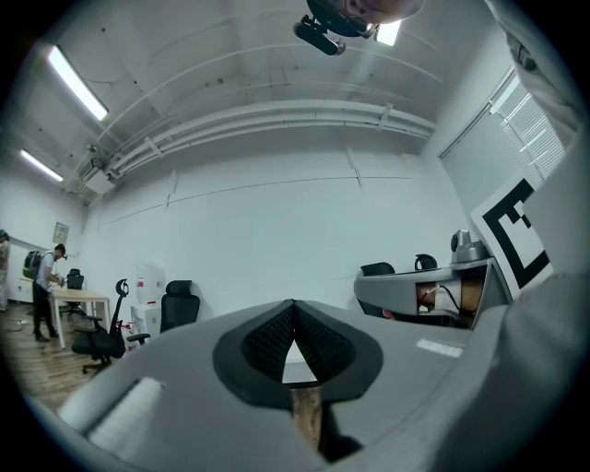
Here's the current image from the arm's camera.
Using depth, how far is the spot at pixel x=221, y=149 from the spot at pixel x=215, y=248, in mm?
1493 millimeters.
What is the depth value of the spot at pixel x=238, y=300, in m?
1.170 meters.
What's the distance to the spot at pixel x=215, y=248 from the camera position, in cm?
132.2 centimeters.
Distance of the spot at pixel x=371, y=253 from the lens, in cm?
126.6 centimeters.
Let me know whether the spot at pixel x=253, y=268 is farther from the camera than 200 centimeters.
Nope.
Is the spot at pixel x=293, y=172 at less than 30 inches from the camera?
Nope.
